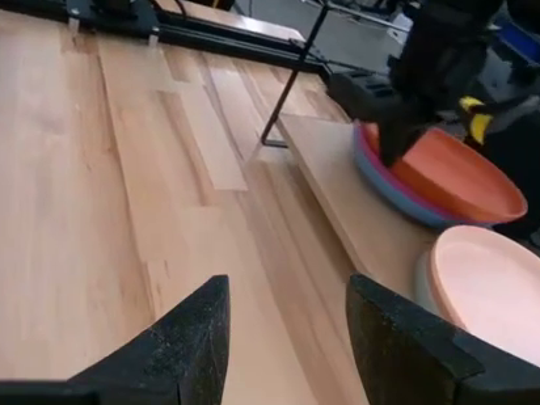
orange plate position in the image: (452, 176)
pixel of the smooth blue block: not in the image
